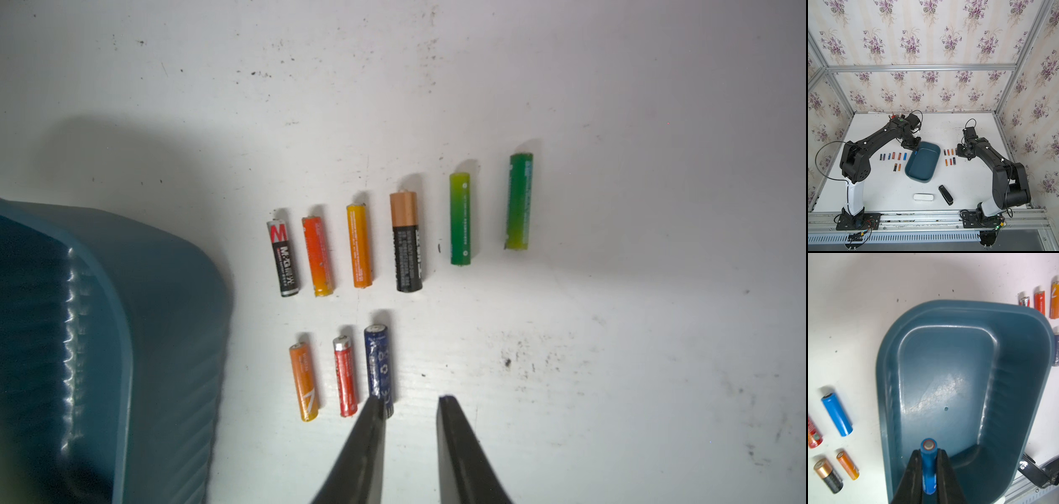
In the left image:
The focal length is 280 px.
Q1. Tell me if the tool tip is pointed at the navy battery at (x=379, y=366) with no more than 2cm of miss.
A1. no

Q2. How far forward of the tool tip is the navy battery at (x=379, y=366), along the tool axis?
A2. 51mm

